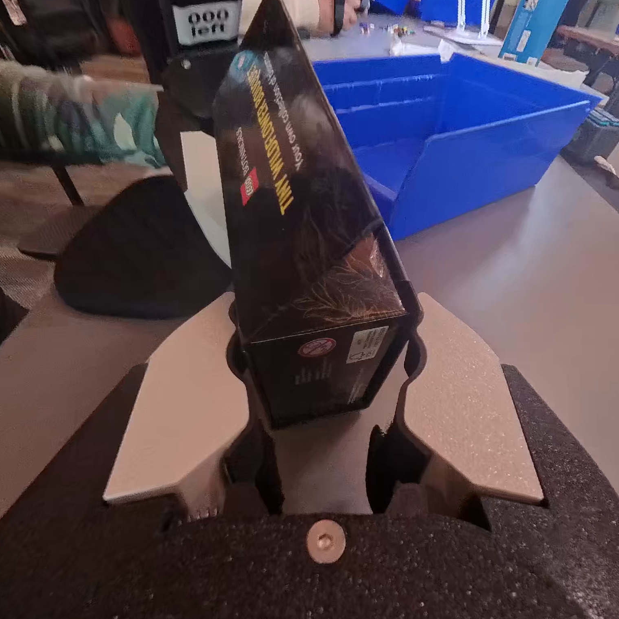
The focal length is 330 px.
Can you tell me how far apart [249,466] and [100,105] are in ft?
1.072

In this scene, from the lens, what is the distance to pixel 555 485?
0.058 m

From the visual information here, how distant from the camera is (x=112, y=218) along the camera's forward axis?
29.2 cm

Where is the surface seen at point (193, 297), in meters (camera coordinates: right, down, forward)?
(-0.082, -0.008, 0.243)

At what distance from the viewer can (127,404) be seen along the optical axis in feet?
0.263

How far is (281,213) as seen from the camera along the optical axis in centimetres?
11.5

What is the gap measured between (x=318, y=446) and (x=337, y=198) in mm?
139

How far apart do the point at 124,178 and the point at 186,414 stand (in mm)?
2095

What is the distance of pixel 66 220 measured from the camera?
0.396 metres

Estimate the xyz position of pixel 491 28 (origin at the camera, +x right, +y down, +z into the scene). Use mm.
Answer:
(1717, -2609, 2985)

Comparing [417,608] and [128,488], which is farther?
[128,488]

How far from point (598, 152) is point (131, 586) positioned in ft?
2.198

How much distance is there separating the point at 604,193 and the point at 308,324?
52.8cm

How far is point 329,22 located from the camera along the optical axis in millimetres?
802

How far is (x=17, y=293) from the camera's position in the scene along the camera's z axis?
1242 mm

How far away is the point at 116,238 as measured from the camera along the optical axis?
27.6 centimetres

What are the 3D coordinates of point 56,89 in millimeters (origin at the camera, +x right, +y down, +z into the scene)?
(-206, -181, 290)

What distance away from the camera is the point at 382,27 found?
39.88 inches

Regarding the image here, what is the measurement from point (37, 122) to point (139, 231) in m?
0.129
